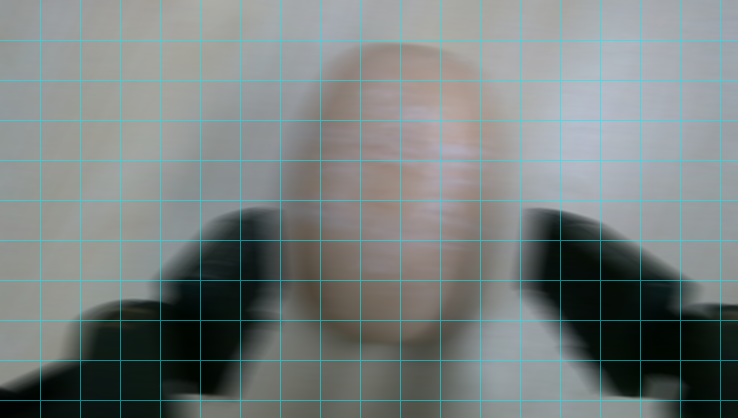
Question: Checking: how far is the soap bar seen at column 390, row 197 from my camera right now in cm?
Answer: approx. 10.4 cm

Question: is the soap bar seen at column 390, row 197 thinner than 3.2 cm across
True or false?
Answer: false

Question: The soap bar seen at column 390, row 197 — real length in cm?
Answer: approx. 8.7 cm

